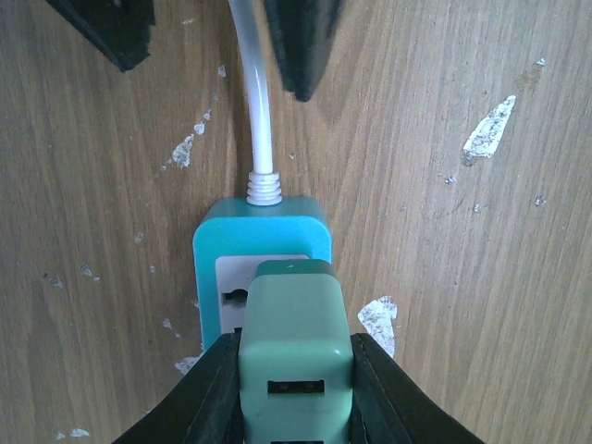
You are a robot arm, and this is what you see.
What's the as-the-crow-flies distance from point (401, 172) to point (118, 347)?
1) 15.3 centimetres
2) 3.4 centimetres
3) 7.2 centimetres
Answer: 1)
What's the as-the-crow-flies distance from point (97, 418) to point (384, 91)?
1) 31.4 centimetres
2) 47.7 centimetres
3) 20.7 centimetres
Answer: 3)
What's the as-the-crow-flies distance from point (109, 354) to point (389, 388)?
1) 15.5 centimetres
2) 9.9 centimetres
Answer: 1)
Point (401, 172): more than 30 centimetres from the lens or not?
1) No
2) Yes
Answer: 1)
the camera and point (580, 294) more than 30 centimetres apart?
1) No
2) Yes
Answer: 1)
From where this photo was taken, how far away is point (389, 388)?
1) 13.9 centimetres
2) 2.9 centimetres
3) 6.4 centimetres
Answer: 3)
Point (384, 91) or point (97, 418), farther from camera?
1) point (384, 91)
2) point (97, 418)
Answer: 2)
